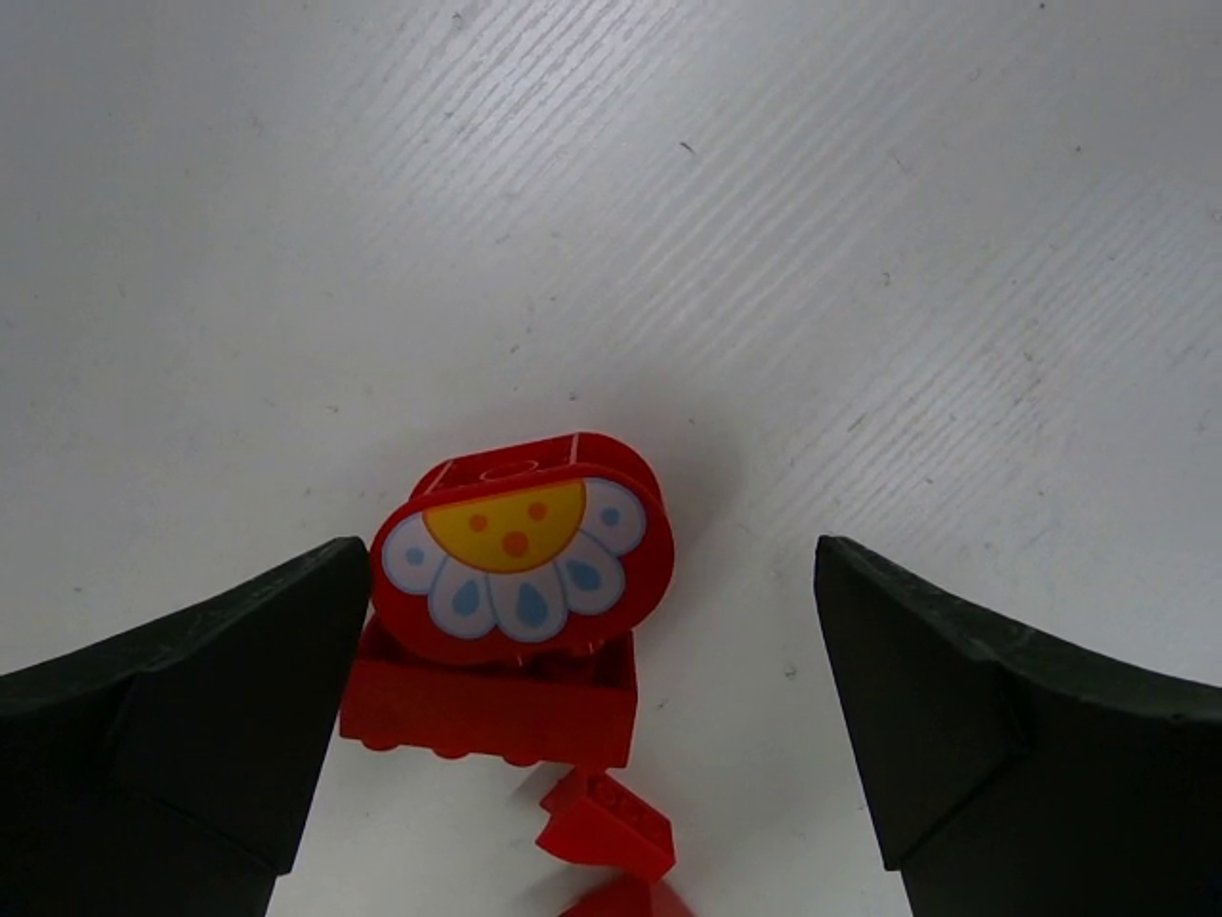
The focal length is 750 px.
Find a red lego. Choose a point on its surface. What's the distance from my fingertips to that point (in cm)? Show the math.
Where the fingertips would meet: pixel (587, 550), depth ≈ 14.9 cm
Red lego: pixel (600, 826), depth ≈ 18.6 cm
Ahead = object depth - fingertip depth = 18.6 - 14.9 = 3.7 cm
Right of the fingertips ≈ 0.2 cm
Down from the fingertips ≈ 7.3 cm
Distance = √(ahead² + right² + down²) = √(3.7² + 0.2² + 7.3²) = 8.2 cm
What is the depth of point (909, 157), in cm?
16.2
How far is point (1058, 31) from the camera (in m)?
0.156
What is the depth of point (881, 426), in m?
0.177
